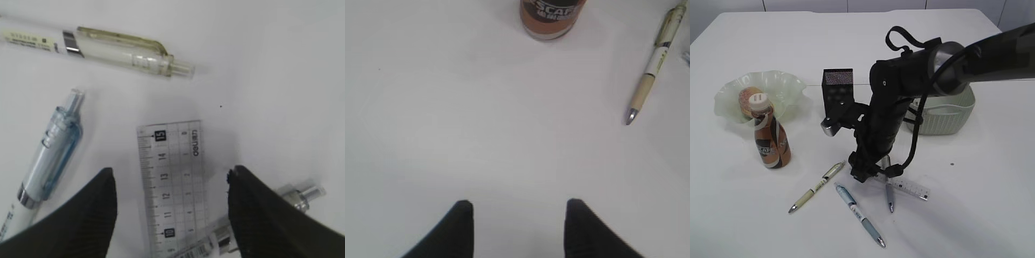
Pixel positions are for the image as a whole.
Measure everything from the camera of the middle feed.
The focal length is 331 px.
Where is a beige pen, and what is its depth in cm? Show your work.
Location: (654, 57)
Edge pixels: (627, 124), (680, 2)
Apparent size = √((680 - 627)² + (124 - 2)²) = 133 px
Actual size ≈ 14.1 cm
Depth = focal length · actual size / apparent size = 331 · 14.1 / 133 = 35.1 cm
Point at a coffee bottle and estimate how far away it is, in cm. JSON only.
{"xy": [553, 9], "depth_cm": 27.4}
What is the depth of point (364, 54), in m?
0.32
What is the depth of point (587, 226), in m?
0.10
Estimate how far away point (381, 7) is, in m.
0.33
